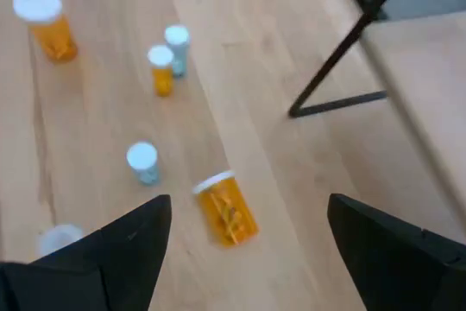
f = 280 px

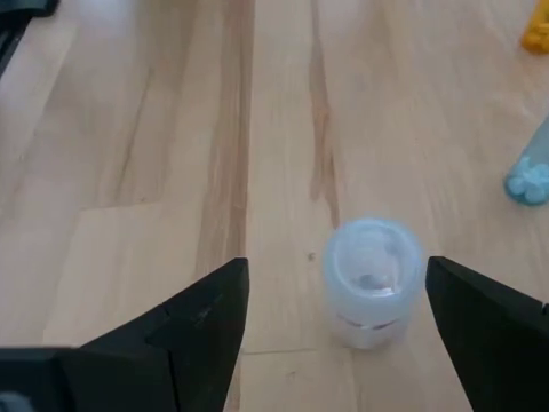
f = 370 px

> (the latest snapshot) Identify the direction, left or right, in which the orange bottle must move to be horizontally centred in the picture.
left
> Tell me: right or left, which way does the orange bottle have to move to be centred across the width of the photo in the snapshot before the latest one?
right
